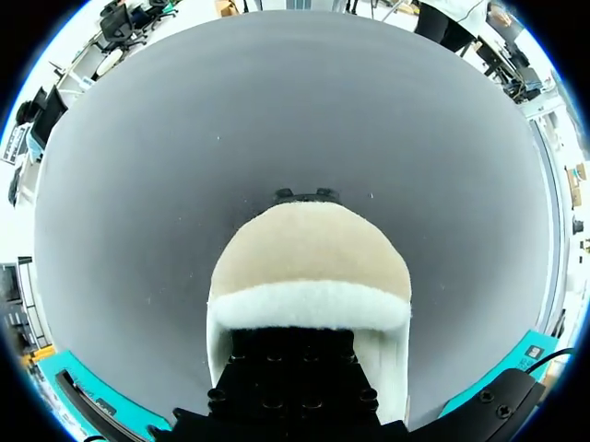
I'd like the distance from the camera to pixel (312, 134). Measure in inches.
6.0
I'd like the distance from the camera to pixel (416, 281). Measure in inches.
5.6
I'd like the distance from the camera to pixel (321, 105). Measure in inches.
6.1
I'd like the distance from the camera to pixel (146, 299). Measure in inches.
5.5
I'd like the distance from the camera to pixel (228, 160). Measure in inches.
5.9
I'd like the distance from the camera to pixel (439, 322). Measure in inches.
5.5
